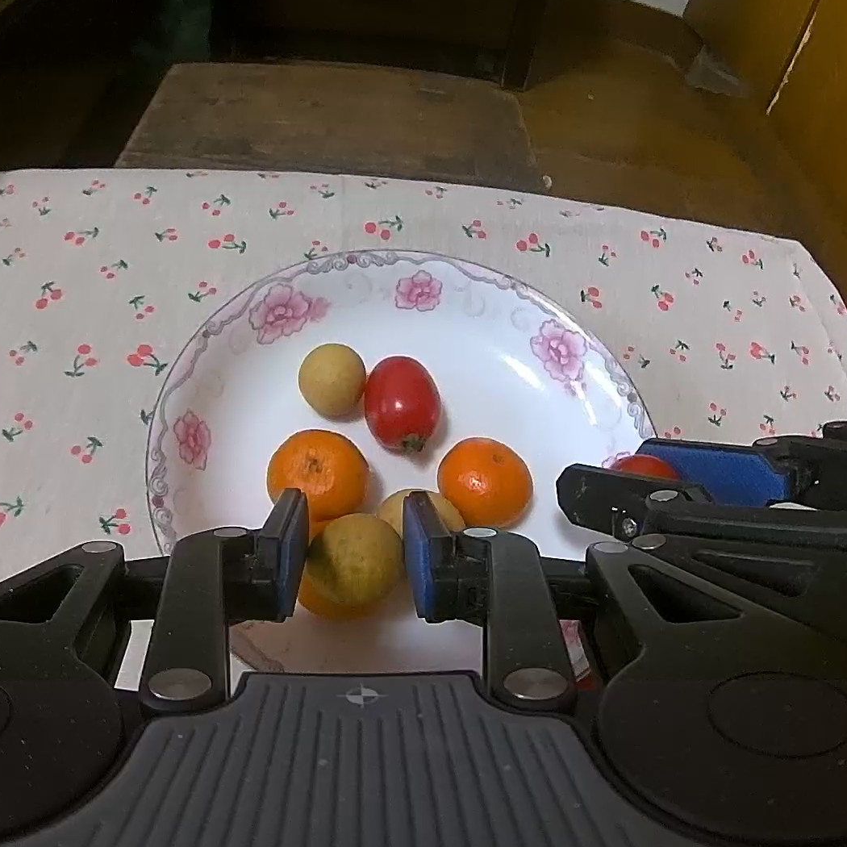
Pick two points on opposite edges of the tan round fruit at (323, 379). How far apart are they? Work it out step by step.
True span ≈ 2.5 cm
Endpoints: (297, 374), (364, 387)
Span in the image = √((364 - 297)² + (387 - 374)²) = 68 px
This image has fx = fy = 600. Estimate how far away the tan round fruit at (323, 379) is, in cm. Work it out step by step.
Distance from the camera = focal length · true span / span in the image = 600 · 2.5 / 68 = 22.1 cm
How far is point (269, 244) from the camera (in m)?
0.299
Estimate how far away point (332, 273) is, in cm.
24.9
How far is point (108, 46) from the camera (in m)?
0.531
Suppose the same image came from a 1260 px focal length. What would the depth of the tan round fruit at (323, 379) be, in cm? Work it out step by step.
Distance from the camera = focal length · true span / span in the image = 1260 · 2.5 / 68 = 46.3 cm
